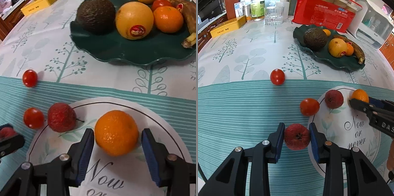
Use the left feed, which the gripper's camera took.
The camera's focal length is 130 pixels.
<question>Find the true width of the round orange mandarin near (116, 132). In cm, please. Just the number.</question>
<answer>4.0</answer>
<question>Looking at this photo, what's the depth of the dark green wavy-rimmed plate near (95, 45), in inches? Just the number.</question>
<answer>7.1</answer>
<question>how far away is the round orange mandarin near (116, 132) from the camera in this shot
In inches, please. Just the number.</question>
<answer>4.0</answer>
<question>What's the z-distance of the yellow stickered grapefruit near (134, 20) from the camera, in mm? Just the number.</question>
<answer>143</answer>
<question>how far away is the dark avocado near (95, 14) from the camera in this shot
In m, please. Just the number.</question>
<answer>0.158</answer>
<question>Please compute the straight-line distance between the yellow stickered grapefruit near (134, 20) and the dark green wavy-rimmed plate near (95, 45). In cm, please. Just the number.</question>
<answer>6.7</answer>
